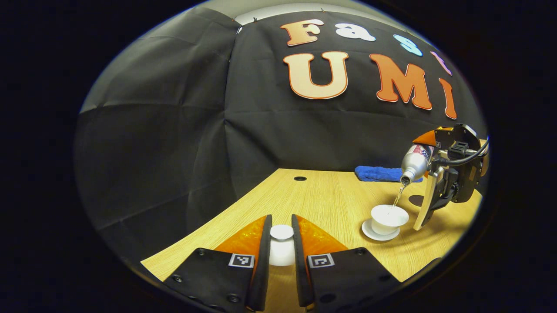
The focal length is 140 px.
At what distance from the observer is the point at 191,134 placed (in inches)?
17.68

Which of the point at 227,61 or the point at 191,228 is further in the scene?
the point at 227,61

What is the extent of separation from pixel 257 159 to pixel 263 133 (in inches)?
6.27

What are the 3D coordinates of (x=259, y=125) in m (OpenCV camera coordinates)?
(-0.098, -0.188, 0.668)

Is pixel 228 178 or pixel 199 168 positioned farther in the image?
pixel 228 178

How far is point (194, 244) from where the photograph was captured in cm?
16.8

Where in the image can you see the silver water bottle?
[414, 163]

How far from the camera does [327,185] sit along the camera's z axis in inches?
20.22

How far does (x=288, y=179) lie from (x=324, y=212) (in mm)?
301

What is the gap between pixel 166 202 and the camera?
32.9cm

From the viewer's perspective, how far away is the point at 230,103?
638mm

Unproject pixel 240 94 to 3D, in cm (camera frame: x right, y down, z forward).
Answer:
(-19.8, -37.3, 62.8)

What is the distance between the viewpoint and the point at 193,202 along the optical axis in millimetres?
451

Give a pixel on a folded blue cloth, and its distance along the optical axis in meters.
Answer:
(377, 173), 0.502 meters

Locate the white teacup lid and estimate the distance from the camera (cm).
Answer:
(281,248), 8.8 cm

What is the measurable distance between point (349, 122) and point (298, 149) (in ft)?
0.949

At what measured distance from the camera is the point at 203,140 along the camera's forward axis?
1.687ft

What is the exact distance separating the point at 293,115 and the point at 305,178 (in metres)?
0.340

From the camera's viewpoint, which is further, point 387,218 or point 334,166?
point 334,166

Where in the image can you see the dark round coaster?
[417,200]

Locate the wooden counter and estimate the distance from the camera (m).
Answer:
(322, 200), 0.397 m

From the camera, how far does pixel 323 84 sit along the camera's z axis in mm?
546
